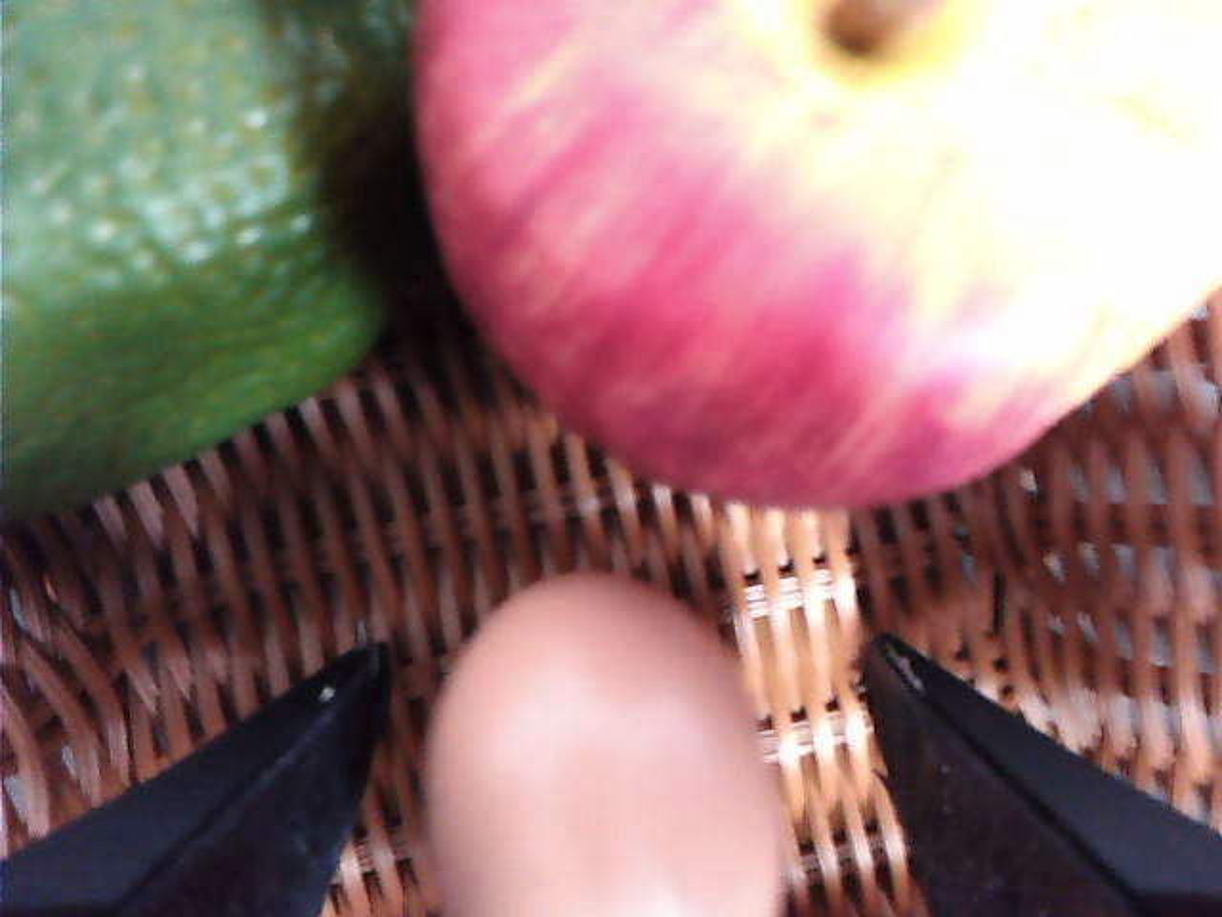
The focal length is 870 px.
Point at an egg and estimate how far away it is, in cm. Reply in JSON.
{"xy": [600, 784], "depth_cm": 8.8}
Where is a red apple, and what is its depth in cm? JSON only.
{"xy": [812, 253], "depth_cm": 5.2}
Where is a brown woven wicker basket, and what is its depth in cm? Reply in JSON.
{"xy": [388, 507], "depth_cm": 12.4}
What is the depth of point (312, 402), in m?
0.12
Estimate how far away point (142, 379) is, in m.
0.08
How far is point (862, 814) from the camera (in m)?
0.13
